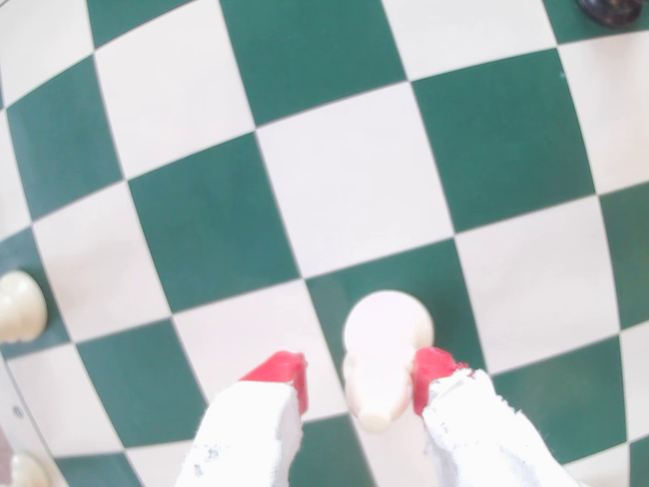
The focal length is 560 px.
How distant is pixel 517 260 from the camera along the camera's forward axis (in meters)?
0.13

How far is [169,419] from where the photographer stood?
5.80 inches

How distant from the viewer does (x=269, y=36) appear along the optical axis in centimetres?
12.1

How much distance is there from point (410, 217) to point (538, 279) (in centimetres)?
3.5

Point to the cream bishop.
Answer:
[381, 356]

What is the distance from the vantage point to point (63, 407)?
15.3cm

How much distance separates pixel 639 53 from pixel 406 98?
0.203 ft

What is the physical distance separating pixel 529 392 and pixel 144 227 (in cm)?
10.8

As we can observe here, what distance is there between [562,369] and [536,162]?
0.177ft

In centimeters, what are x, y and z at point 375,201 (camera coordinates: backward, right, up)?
(-12.7, 1.2, 1.0)

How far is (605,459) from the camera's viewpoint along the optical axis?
134 millimetres

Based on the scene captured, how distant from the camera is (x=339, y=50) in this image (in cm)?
12.0

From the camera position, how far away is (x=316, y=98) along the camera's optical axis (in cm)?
12.4

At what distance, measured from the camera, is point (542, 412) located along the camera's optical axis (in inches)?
5.26

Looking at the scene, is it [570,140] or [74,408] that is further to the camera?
[74,408]

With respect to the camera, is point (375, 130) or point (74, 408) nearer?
point (375, 130)

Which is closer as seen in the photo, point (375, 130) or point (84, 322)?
point (375, 130)

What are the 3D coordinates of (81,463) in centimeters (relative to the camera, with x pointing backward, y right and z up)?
(-15.7, -8.5, -7.4)
